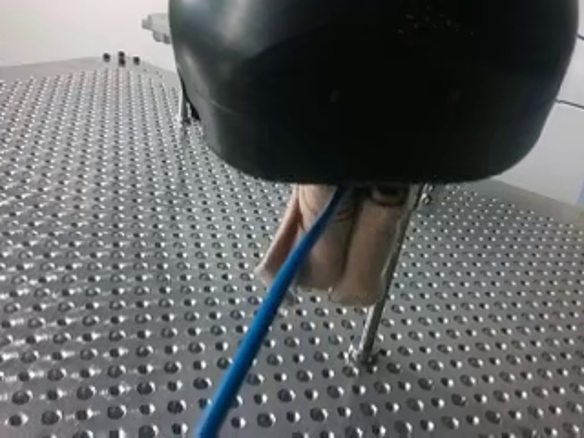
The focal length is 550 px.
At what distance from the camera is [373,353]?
336 mm

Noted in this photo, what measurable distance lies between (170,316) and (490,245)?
295 millimetres

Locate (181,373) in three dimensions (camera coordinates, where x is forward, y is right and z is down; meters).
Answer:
(0.298, -0.059, 0.083)

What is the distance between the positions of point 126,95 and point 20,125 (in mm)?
164

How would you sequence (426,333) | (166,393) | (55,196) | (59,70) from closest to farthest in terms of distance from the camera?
1. (166,393)
2. (426,333)
3. (55,196)
4. (59,70)

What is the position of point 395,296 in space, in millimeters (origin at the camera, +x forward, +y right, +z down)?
(394, 74, 56)

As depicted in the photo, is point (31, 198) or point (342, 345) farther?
point (31, 198)

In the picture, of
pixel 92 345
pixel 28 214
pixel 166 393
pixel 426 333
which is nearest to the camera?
pixel 166 393

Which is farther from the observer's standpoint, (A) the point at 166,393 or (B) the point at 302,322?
(B) the point at 302,322

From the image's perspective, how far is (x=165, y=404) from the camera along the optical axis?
0.278 metres

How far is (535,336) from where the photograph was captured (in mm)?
378

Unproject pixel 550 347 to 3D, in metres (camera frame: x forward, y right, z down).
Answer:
(0.370, 0.175, 0.087)

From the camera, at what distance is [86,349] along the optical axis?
0.304 metres

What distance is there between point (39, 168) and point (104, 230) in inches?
4.64

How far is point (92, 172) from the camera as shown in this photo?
0.496 m

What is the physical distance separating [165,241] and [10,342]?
13.3 centimetres

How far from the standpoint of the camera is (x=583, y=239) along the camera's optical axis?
20.93 inches

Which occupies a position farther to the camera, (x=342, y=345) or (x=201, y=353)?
(x=342, y=345)

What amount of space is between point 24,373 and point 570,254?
44.8 centimetres

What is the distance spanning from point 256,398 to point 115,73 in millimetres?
603

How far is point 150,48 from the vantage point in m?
1.358

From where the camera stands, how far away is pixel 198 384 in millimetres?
297

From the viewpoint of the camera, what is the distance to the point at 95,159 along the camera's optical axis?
52.0 centimetres
